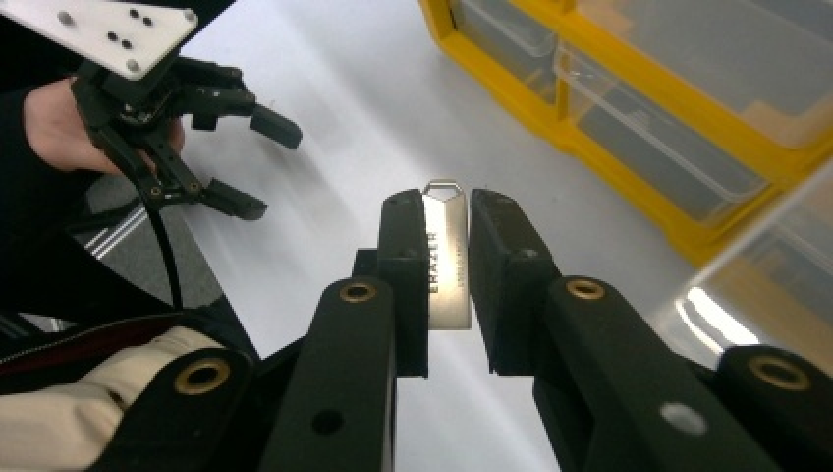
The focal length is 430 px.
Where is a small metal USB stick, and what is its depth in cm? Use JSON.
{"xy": [448, 254], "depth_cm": 10.3}
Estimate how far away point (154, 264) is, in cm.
126.4
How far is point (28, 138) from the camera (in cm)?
28.1
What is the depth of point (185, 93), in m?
0.298
